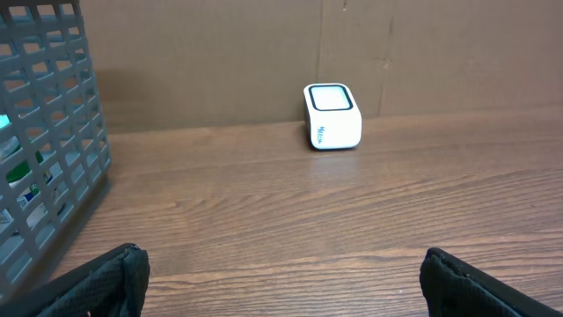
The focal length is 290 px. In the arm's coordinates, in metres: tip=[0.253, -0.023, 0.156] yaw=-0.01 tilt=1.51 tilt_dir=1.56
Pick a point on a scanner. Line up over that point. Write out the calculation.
Scanner: pixel (332, 116)
Going straight down, the gripper lands: below the picture
Error right in the picture ≈ 0.086 m
Error up in the picture ≈ 0.394 m
Picture right, in the arm's axes = (cos(yaw), sin(yaw)) = (cos(-0.01), sin(-0.01)) = (1.000, -0.010)
Picture up, in the arm's axes = (-sin(yaw), cos(yaw)) = (0.010, 1.000)
Move = error right * picture right + error up * picture up = 0.086 * (1.000, -0.010) + 0.394 * (0.010, 1.000) = (0.090, 0.393) m
New position = tip + move = (0.253, -0.023) + (0.090, 0.393) = (0.343, 0.370) m
Length of the move = sqrt(0.090^2 + 0.393^2) = 0.403 m
Lined up before the move (within 0.02 m)? 0.403 >= 0.02, so no
